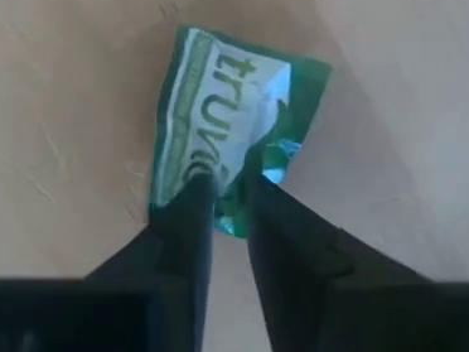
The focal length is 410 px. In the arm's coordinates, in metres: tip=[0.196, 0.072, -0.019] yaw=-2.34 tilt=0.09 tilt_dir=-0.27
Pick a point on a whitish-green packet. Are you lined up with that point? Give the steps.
Whitish-green packet: at (242, 90)
Spot straight below the gripper: (233, 196)
Offset right in the picture ~ 0.001 m
Offset up in the picture ~ 0.032 m
Picture right, in the arm's axes = (cos(yaw), sin(yaw)) = (cos(-2.34), sin(-2.34)) = (-0.696, -0.718)
Picture up, in the arm's axes = (-sin(yaw), cos(yaw)) = (0.718, -0.696)
Move = offset right * picture right + offset up * picture up = 0.001 * (-0.696, -0.718) + 0.032 * (0.718, -0.696) = (0.022, -0.023) m
Goal = tip + move = (0.196, 0.072) + (0.022, -0.023) = (0.218, 0.049) m
Distance to move = sqrt(0.022**2 + (-0.023)**2) = 0.032 m
Lined up (within 0.02 m)? 0.032 >= 0.02, so no
